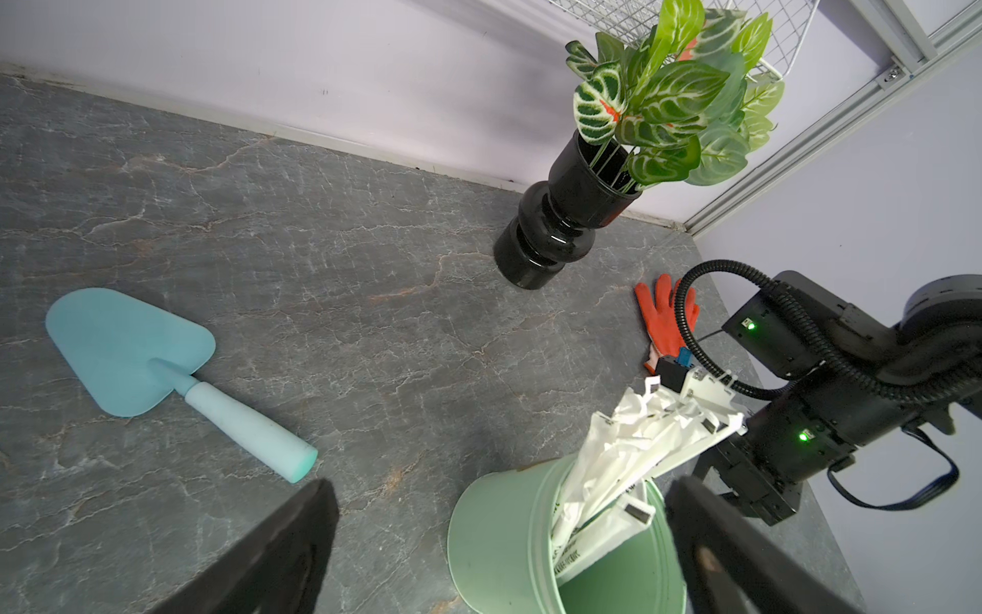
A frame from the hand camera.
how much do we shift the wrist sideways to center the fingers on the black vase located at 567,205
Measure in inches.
2.9 inches right
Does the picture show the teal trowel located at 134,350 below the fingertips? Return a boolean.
false
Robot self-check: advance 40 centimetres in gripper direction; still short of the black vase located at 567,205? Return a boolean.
false
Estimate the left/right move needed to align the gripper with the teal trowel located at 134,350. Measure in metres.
0.267 metres left
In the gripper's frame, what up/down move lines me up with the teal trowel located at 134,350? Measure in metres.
0.057 metres down
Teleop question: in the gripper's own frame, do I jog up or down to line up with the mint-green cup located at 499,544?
down
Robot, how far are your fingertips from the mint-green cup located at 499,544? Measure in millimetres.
approx. 163 millimetres
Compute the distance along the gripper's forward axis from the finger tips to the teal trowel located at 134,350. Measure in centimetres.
approx. 15.1 centimetres
